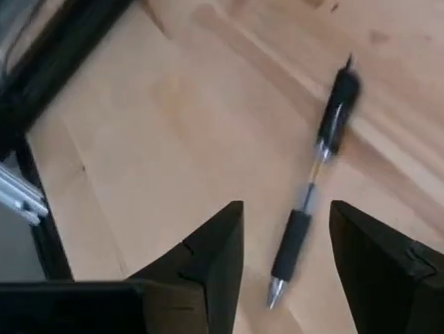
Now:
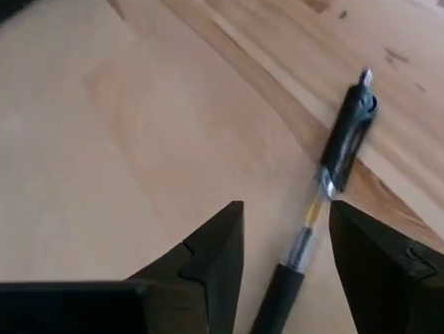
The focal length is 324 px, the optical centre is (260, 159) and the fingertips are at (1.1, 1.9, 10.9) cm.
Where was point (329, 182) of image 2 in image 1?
[325, 149]
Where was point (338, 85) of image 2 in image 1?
[332, 68]
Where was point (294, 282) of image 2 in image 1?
[304, 222]
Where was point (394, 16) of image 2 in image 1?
[377, 0]
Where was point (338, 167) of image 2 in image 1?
[330, 136]
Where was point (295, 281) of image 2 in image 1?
[305, 222]
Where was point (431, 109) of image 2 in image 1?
[406, 78]
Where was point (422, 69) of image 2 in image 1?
[400, 44]
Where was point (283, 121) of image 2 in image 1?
[292, 104]
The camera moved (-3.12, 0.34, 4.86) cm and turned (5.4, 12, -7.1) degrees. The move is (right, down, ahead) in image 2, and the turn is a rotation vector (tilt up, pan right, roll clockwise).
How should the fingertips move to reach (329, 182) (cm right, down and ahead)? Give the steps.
Match in image 1: (325, 149)
Lens distortion: small
Without the rotation = (325, 149) rotated by (-5.4, -12, 7.1) degrees = (255, 183)
Parallax in x = 255 − 329 = -74 px
Pixels from centre = 255 − 260 = -5 px
Depth = (focal length × move right − pixels from centre × move ahead) / parallax = (324 × (-3.12) − (-5) × 4.86) / (-74) = (-1010.88 − (-24.3)) / (-74) = -986.58 / (-74) = 13.3 cm
Right of the camera = (x − centre x) × depth / focal length = (329 − 260) × 13.3 / 324 = 2.8 cm
Down from the camera = (y − centre y) × depth / focal length = (182 − 159) × 13.3 / 324 = 0.9 cm
From the fingertips = (right, down, depth) − fingertips = (2.8, 0.9, 13.3) − (1.1, 1.9, 10.9) = (1.7, -1.0, 2.4) cm
Between the fingers? no
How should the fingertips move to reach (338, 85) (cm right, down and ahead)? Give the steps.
Match in image 1: (332, 68)
Lens distortion: small
Without the rotation = (332, 68) rotated by (-5.4, -12, 7.1) degrees = (271, 107)
Parallax in x = 271 − 338 = -67 px
Pixels from centre = 271 − 260 = 11 px
Depth = (focal length × move right − pixels from centre × move ahead) / parallax = (324 × (-3.12) − 11 × 4.86) / (-67) = (-1010.88 − 53.46) / (-67) = -1064.34 / (-67) = 15.9 cm
Right of the camera = (x − centre x) × depth / focal length = (338 − 260) × 15.9 / 324 = 3.8 cm
Down from the camera = (y − centre y) × depth / focal length = (85 − 159) × 15.9 / 324 = -3.6 cm
From the fingertips = (right, down, depth) − fingertips = (3.8, -3.6, 15.9) − (1.1, 1.9, 10.9) = (2.7, -5.5, 5.0) cm
Between the fingers? no
